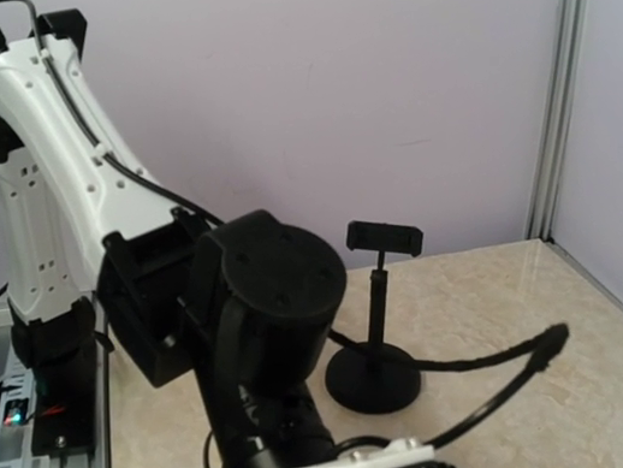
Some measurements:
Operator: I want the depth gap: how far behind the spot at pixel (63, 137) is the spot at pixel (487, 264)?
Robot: 22.9 inches
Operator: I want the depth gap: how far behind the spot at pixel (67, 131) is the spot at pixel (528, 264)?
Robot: 22.6 inches
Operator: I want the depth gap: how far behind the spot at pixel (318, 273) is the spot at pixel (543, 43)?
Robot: 24.8 inches
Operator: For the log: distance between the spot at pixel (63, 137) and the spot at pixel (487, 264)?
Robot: 28.8 inches
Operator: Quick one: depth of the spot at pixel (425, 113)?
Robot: 35.5 inches
